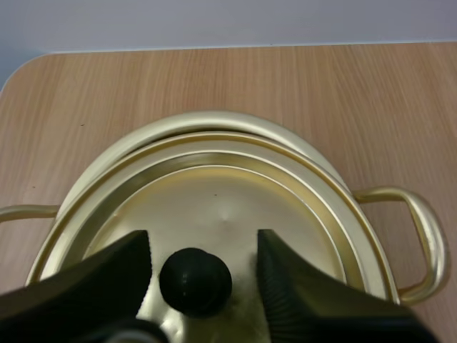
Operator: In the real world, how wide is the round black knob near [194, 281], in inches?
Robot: About 1.1 inches.
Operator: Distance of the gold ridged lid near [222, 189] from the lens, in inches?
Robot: Looks like 5.4 inches.
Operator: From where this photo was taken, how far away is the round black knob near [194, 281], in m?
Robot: Roughly 0.097 metres.
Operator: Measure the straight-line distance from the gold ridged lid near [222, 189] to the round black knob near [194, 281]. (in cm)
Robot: My estimate is 5.0 centimetres.
